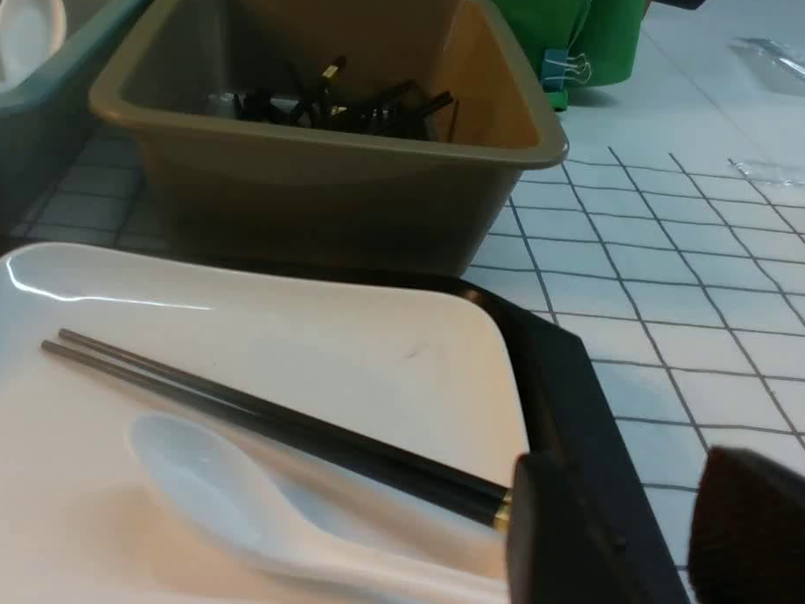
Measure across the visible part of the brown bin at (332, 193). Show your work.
Actual size ≈ 22.3 cm
Opposite edges: (90, 102), (566, 139)
Apparent size = √((566 − 90)² + (139 − 102)²) = 477 px
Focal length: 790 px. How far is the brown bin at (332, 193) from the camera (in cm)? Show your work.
Distance = focal length × actual size / apparent size = 790 × 22.3 / 477 = 36.9 cm
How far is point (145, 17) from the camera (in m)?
0.461
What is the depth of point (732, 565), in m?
0.102
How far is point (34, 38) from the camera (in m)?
0.490
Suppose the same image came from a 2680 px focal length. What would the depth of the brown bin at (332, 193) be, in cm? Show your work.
Distance = focal length × actual size / apparent size = 2680 × 22.3 / 477 = 125.3 cm
